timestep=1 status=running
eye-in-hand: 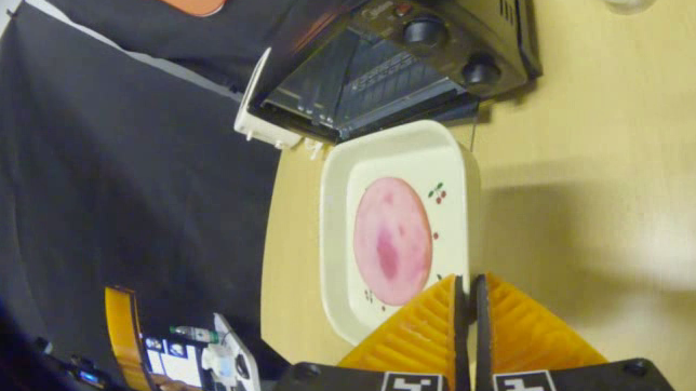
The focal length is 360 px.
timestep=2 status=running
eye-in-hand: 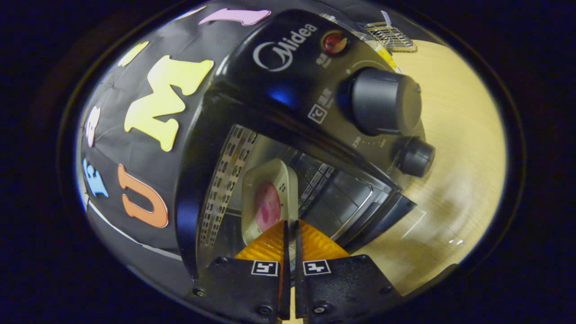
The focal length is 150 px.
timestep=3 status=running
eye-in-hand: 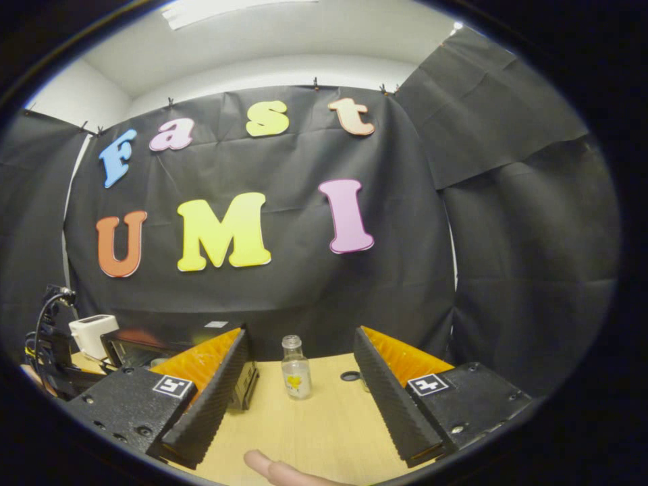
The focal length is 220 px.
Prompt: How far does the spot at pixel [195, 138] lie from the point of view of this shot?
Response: 72.7 cm.

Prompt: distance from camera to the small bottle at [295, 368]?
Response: 38.9 cm.

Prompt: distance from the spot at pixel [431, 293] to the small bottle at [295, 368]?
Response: 62.4 cm.

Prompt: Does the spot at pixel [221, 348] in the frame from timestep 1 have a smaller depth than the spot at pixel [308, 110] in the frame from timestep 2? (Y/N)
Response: N.

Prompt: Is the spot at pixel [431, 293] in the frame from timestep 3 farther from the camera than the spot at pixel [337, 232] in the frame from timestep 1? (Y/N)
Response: Y.

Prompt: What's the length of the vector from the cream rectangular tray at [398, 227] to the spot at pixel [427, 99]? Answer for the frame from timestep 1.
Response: 25.1 cm.

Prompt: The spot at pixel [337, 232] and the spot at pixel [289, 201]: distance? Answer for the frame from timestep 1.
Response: 59.3 cm.

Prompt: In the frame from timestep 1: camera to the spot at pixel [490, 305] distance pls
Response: 11.6 cm.

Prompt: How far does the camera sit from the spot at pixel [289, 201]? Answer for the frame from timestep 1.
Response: 82.9 cm.

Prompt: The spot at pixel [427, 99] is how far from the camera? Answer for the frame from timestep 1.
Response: 39.3 cm.

